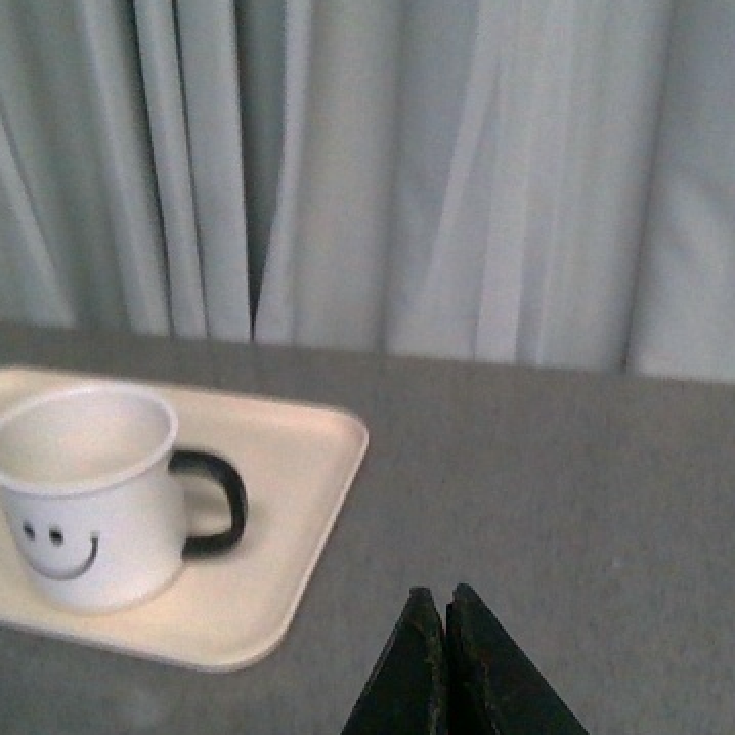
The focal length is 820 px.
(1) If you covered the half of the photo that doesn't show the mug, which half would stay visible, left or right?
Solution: Left
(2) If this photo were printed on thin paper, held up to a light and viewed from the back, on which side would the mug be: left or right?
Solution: Right
